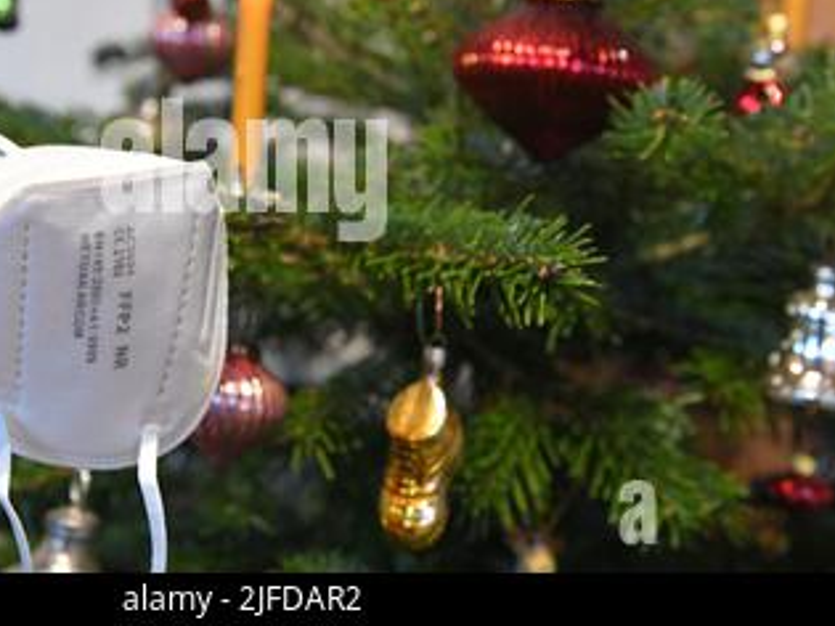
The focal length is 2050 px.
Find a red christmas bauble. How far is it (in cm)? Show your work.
Pixel: (550, 67)
Opposite edges: (467, 91), (637, 49)
Apparent span = √((637 - 467)² + (91 - 49)²) = 175 px
Physical span ≈ 6.6 cm
Depth = focal length · physical span / apparent span = 2050 · 6.6 / 175 = 77.3 cm
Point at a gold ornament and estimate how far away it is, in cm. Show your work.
Pixel: (420, 460)
Opposite edges: (412, 547), (433, 348)
Apparent span = √((433 - 412)² + (547 - 348)²) = 200 px
Physical span ≈ 7.3 cm
Depth = focal length · physical span / apparent span = 2050 · 7.3 / 200 = 74.8 cm
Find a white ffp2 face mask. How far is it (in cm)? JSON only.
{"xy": [59, 303], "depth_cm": 65.7}
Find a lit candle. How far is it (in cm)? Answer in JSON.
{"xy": [253, 38], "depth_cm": 75.9}
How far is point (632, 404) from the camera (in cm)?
82.9
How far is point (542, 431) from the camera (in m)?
0.810
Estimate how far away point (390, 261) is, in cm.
72.0
